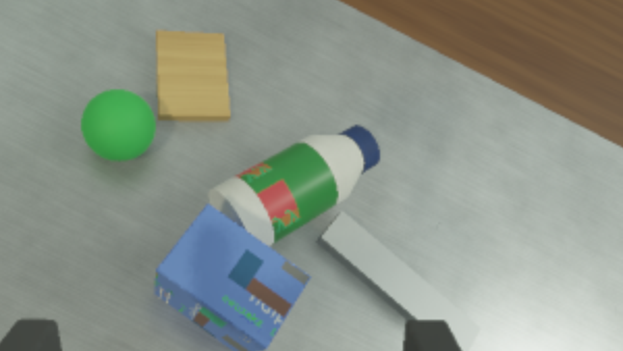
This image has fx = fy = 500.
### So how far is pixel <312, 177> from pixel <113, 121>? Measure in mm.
116mm

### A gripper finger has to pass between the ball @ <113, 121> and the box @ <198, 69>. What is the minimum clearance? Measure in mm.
9mm

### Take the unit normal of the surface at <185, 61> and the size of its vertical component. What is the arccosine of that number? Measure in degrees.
0°

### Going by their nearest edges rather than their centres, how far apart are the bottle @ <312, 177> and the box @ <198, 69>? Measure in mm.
44mm

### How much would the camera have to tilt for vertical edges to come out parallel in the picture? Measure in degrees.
62°

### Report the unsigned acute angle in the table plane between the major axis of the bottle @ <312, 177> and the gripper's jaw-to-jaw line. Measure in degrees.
34°

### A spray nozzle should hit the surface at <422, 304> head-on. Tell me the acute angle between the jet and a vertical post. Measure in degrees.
1°

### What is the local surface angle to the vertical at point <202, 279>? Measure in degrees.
90°

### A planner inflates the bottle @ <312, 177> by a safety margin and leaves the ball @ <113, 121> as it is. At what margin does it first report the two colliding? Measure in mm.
46mm

